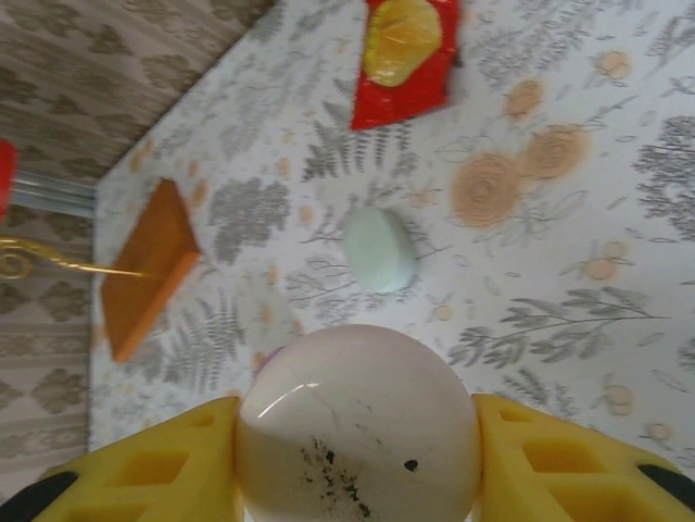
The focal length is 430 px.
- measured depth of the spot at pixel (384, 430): 3.1 inches.
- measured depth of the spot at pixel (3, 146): 13.8 inches.
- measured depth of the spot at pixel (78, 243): 29.0 inches.
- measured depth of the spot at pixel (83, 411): 26.4 inches.
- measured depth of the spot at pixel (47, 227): 27.7 inches.
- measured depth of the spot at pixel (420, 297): 10.8 inches.
